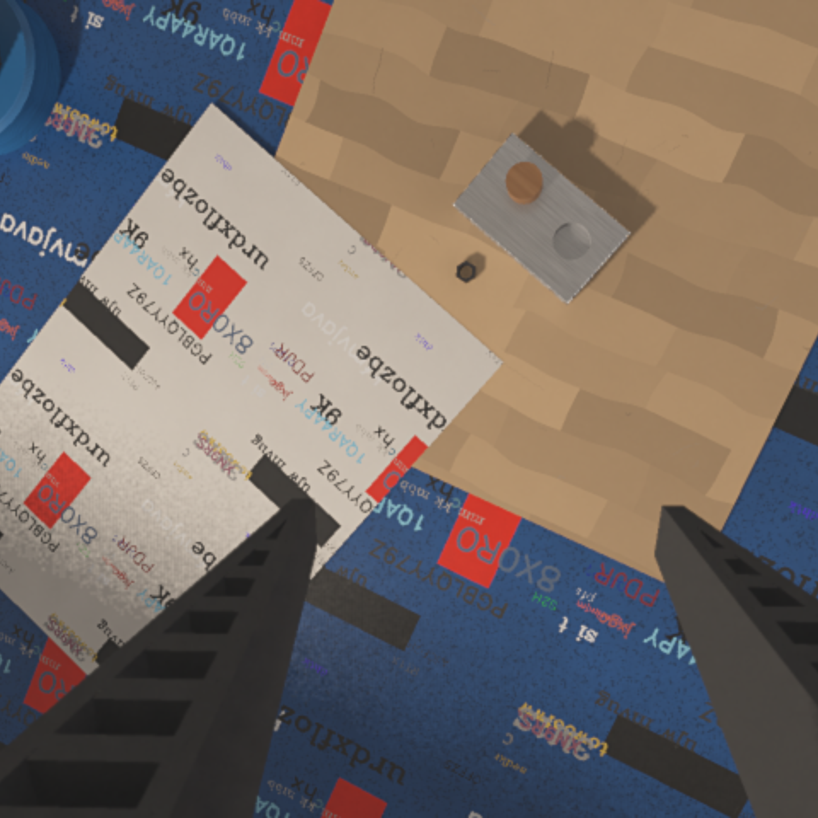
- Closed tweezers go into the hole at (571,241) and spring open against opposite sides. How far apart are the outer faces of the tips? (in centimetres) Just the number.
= 1.8
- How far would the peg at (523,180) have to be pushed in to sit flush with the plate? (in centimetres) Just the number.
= 1.1
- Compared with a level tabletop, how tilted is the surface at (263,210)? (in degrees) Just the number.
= 0
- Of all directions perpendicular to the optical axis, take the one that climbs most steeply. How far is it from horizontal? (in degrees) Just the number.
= 12
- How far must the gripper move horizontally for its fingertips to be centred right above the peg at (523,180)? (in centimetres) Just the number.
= 11.8
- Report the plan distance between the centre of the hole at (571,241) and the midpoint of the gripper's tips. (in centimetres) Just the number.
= 9.3
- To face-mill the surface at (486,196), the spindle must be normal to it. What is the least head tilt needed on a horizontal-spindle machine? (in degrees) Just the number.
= 90
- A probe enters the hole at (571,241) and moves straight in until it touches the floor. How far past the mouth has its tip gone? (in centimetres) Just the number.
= 0.8
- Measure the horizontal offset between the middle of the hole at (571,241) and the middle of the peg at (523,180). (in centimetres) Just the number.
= 3.5
